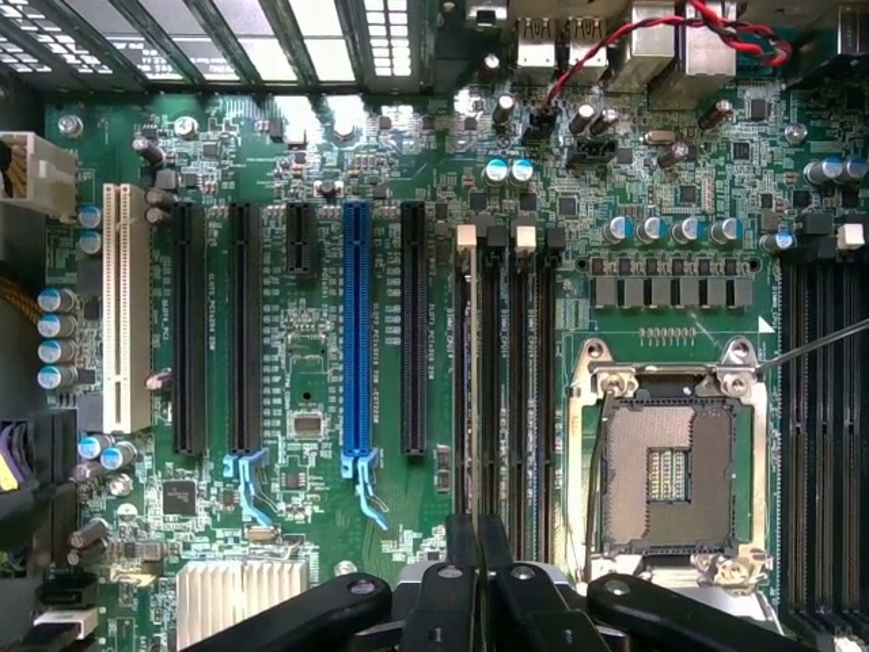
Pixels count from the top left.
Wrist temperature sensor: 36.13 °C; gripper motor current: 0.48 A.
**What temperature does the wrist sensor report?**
36.13 °C

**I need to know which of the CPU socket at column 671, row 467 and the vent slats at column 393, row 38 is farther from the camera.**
The CPU socket is further.

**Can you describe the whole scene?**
A black gripper reaches in over a green circuit board covered in slots, chips and other electronic parts. Long expansion slots in white, black and blue stand on the left, and a processor socket in a metal frame sits on the right. A twisted red and black cable runs across the top right.

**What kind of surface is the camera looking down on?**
It is looking down on a green computer circuit board mounted inside a case.

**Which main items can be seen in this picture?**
Circuit board, expansion slots, memory slots, processor socket, capacitors, heatsink, red and black cable, gripper

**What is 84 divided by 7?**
12

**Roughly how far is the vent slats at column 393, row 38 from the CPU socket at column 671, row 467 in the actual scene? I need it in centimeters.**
Just about 17.9 cm.

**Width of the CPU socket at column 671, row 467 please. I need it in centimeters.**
4.8 cm, roughly.

